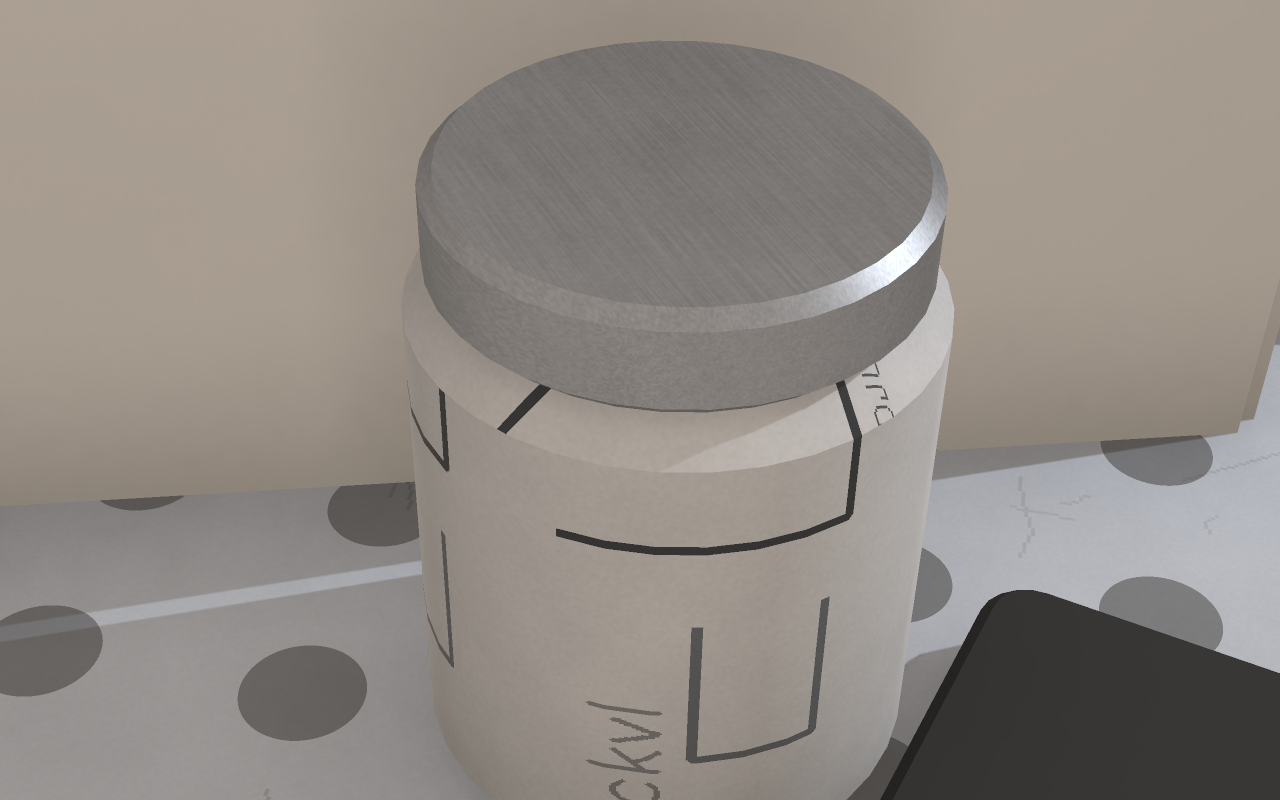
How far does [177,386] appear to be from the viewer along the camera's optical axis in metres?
0.32

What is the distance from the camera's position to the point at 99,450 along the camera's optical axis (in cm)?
32.3

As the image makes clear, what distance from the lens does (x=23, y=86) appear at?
0.916 ft

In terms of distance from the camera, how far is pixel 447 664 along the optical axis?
0.873ft

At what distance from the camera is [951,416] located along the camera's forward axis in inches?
13.31

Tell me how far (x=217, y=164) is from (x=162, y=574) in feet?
0.23

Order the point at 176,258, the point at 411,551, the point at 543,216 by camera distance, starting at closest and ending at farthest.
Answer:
1. the point at 543,216
2. the point at 176,258
3. the point at 411,551

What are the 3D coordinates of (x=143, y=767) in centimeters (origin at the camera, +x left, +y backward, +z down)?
(7.4, -28.3, 5.4)

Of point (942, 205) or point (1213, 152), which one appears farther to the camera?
point (1213, 152)

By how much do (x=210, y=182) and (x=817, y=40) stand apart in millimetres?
95

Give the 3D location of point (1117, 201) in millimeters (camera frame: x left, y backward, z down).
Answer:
(-78, -313, -32)

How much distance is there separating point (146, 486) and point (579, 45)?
11.1 centimetres

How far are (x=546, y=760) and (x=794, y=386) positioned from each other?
0.07m

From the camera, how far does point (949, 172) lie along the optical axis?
30.6 centimetres

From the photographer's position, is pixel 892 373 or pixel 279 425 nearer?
pixel 892 373

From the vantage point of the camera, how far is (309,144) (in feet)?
0.95

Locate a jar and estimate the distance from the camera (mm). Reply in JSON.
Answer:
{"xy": [673, 422], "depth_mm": 221}

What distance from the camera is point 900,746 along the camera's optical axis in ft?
0.95
